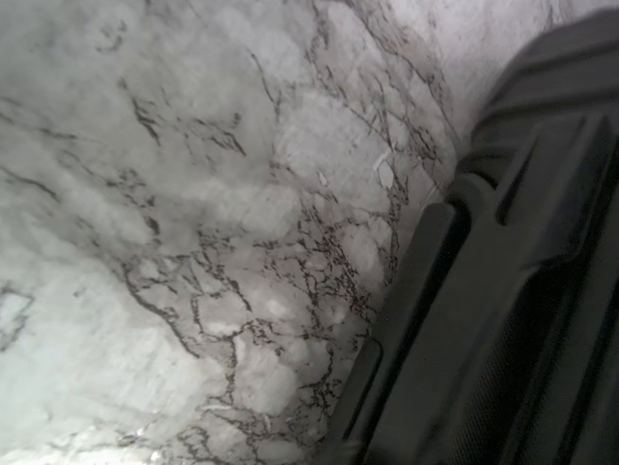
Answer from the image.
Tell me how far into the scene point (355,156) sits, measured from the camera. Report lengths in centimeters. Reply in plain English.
Point (355,156) is at a depth of 14.7 centimeters.
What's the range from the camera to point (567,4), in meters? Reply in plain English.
Along the camera's viewing axis, point (567,4) is 0.199 meters out.
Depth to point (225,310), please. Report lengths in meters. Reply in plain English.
From the lens, point (225,310) is about 0.132 meters away.
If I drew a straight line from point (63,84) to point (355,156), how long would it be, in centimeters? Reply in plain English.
Straight-line distance, point (63,84) to point (355,156): 9.2 centimeters.
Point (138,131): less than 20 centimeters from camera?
yes
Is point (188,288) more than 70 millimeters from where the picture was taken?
yes
